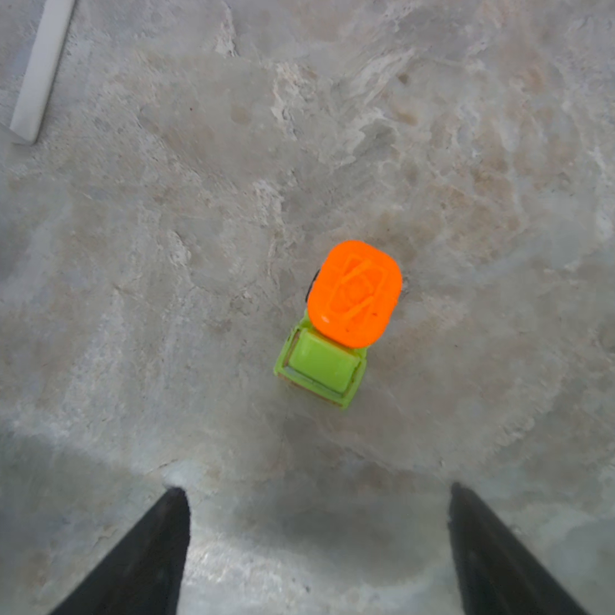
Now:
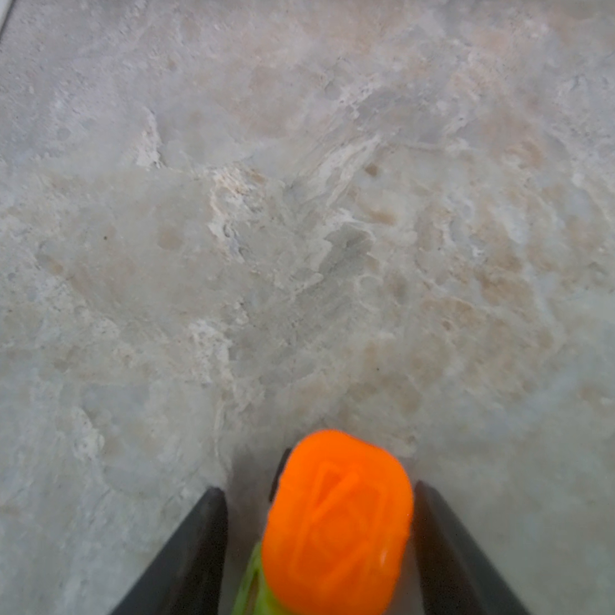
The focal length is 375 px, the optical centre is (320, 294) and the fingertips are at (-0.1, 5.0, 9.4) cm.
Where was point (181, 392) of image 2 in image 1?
[246, 229]
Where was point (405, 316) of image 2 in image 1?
[413, 195]
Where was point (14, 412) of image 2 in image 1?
[126, 228]
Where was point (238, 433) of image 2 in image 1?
[284, 261]
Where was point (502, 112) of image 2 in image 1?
[517, 41]
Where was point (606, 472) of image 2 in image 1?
[536, 316]
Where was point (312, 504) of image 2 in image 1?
[341, 274]
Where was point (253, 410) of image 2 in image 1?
[296, 247]
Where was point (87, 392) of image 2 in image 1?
[179, 221]
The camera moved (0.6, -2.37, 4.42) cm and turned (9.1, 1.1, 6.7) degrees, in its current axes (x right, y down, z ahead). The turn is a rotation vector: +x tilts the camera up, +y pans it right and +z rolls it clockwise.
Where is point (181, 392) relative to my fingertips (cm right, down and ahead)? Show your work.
Match in image 1: (246, 229)
Lens distortion: small, but non-square pixels can throw off triangulation
Depth by eye ≈ 10.9 cm
Right of the camera ≈ -4.0 cm
Down from the camera ≈ 2.7 cm
Offset = (right, down, depth) - fingertips = (-4.0, 2.7, 10.9) - (-0.1, 5.0, 9.4) = (-3.9, -2.3, 1.5) cm
Is that point where the fingertips would close? no
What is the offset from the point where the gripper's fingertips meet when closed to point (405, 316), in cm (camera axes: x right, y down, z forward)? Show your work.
Match in image 1: (413, 195)
Lens distortion: small, but non-square pixels can throw off triangulation
Depth by eye ≈ 11.4 cm
Right of the camera = (x - centre x) × depth / focal length = (405 - 320) × 11.4 / 375 = 2.6 cm
Down from the camera = (y - centre y) × depth / focal length = (316 - 294) × 11.4 / 375 = 0.7 cm
Offset = (right, down, depth) - fingertips = (2.6, 0.7, 11.4) - (-0.1, 5.0, 9.4) = (2.7, -4.3, 2.0) cm
Is that point where the fingertips would close? no
